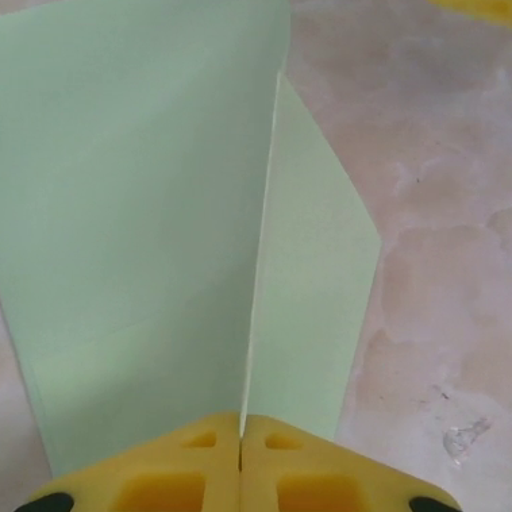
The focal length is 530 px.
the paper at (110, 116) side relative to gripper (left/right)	left
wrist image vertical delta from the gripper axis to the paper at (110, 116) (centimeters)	up: 4.0
